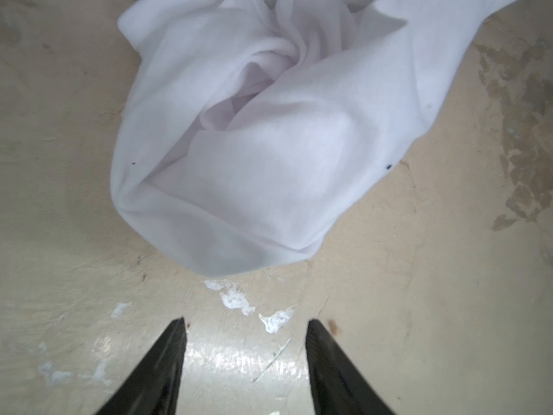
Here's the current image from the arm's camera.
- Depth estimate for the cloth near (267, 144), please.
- Close to 9.3 cm.
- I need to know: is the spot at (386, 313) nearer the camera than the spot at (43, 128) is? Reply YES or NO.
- NO
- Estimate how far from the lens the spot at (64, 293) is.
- It's roughly 12.7 cm from the lens.
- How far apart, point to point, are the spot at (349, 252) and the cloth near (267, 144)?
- Looks like 13.6 cm.
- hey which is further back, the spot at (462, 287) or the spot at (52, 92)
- The more distant is the spot at (462, 287).
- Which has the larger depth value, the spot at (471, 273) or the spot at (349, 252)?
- The farther one is the spot at (471, 273).
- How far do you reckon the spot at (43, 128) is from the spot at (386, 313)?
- Straight line: 28.0 cm.
